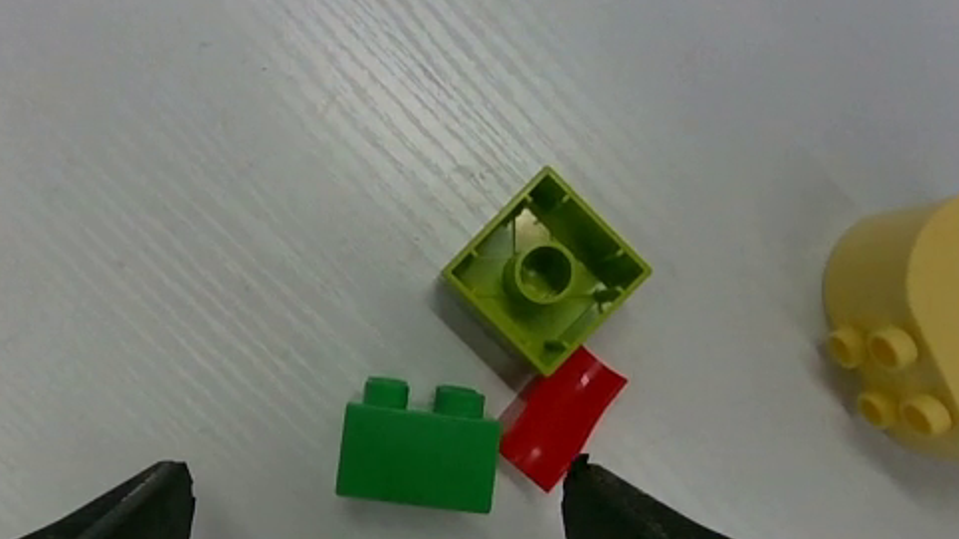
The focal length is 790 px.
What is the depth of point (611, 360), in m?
0.185
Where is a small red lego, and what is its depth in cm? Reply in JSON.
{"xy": [568, 418], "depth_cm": 17.4}
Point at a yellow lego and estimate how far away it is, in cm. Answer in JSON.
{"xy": [918, 335], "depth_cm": 15.5}
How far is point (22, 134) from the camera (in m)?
0.184
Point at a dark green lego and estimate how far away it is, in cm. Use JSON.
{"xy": [420, 454], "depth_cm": 15.8}
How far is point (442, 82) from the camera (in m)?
0.182
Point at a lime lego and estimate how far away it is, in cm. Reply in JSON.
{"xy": [546, 269], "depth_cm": 16.8}
